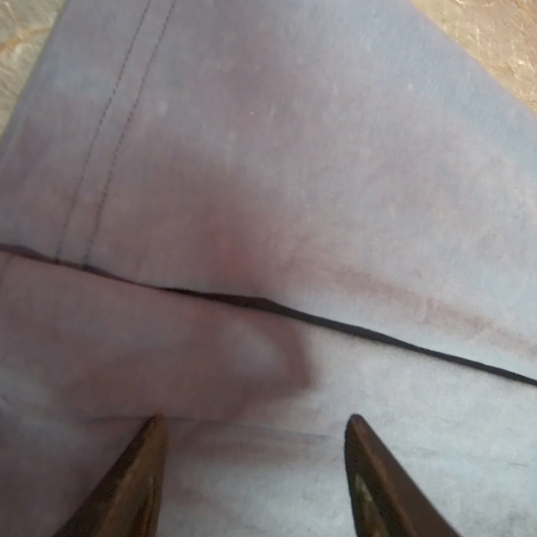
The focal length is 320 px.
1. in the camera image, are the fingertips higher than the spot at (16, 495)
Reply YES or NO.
YES
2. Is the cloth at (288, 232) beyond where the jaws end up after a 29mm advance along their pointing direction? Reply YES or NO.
YES
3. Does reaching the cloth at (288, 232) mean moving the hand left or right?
Right
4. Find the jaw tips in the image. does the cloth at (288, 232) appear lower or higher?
Higher
